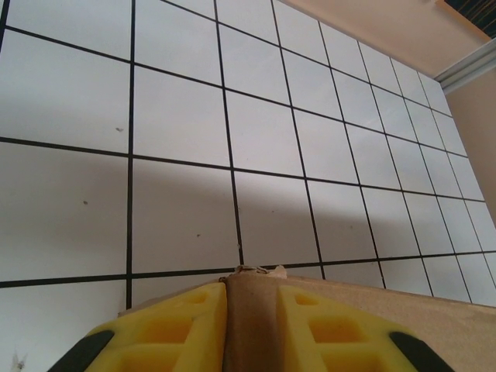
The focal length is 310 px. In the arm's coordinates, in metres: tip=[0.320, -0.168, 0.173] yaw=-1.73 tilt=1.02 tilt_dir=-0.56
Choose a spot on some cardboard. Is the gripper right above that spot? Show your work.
Cardboard: pixel (253, 309)
Where the gripper would land: (241, 300)
Offset right in the picture ≈ 0.004 m
Offset up in the picture ≈ -0.002 m
Picture right, in the arm's axes = (cos(yaw), sin(yaw)) = (cos(-1.73), sin(-1.73)) = (-0.159, -0.987)
Picture up, in the arm's axes = (-sin(yaw), cos(yaw)) = (0.987, -0.159)
Move = offset right × picture right + offset up × picture up = 0.004 × (-0.159, -0.987) + (-0.002) × (0.987, -0.159) = (-0.003, -0.004) m
Goal = tip + move = (0.320, -0.168) + (-0.003, -0.004) = (0.317, -0.172) m
Distance to move = √((-0.003)² + (-0.004)²) = 0.005 m
Lined up (within 0.02 m)? 0.005 < 0.02, so yes
